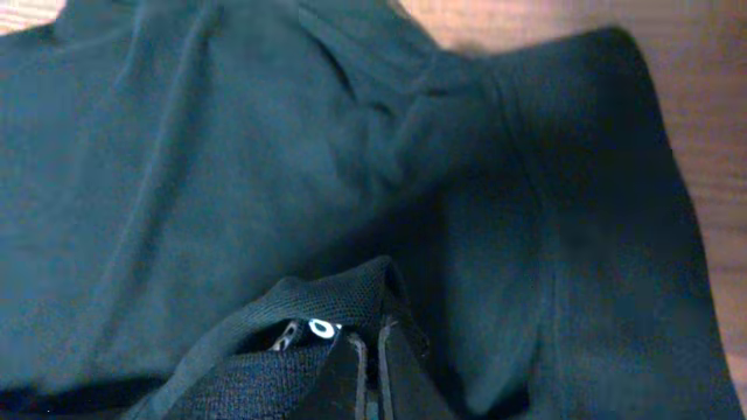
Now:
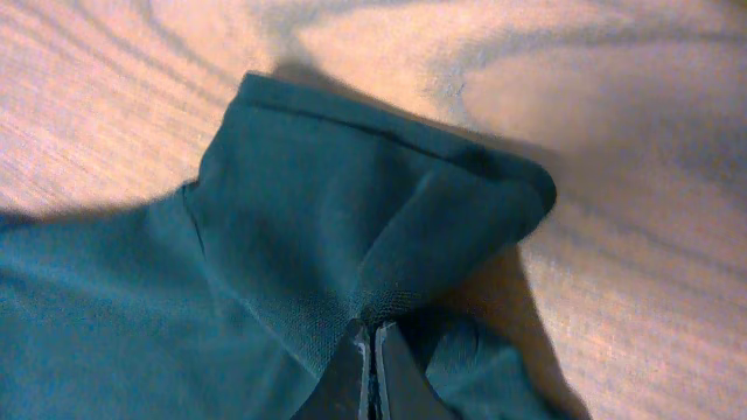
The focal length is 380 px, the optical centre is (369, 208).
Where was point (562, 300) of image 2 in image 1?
out of view
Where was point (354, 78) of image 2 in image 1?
out of view
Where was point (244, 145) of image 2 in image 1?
out of view
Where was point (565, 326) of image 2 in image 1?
out of view
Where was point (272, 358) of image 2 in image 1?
[178, 95]
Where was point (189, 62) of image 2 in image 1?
out of view
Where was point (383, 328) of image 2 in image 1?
on the gripper
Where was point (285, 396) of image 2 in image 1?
[193, 119]
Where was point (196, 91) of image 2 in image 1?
out of view
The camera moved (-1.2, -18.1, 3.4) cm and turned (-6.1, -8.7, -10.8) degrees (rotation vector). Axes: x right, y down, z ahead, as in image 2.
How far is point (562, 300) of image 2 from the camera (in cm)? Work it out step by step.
Match in image 1: out of view, so can't triangulate
Depth by eye ≈ 15.0 cm
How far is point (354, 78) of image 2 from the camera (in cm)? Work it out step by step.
Match in image 1: out of view, so can't triangulate
Depth by eye ≈ 18.1 cm
